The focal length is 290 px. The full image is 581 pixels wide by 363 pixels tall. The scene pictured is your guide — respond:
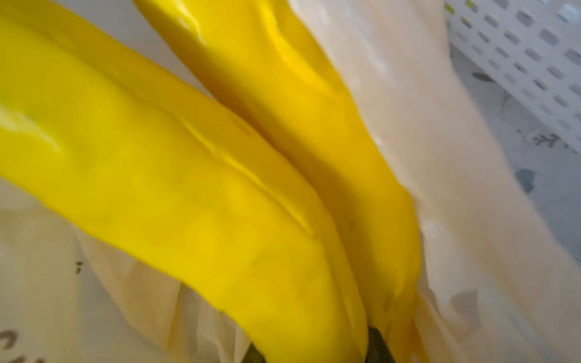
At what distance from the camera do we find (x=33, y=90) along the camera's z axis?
0.180ft

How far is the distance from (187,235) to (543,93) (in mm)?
152

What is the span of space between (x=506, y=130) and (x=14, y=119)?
19.0 centimetres

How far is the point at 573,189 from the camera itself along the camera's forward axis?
13.5 centimetres

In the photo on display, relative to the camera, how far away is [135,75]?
0.059 meters

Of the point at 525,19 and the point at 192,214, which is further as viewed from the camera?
the point at 525,19

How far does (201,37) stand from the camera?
0.214 ft

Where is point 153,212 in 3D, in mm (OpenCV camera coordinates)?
(-27, 6, 60)

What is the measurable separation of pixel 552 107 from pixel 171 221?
0.522 ft

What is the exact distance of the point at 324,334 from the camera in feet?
0.225

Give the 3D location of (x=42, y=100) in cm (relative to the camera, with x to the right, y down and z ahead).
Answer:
(-4.3, -1.3, 5.5)

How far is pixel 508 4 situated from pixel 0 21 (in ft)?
0.439

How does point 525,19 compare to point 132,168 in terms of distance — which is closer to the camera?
point 132,168

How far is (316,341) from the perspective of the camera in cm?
6.9

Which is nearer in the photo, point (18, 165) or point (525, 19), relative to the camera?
point (18, 165)

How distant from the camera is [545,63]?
100mm

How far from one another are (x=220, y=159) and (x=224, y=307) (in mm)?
34

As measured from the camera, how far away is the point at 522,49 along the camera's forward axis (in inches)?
4.09

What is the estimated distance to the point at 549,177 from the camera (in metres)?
0.138

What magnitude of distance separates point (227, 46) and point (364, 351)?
0.244 feet

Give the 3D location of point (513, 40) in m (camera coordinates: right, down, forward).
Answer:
(0.088, -0.052, 0.104)
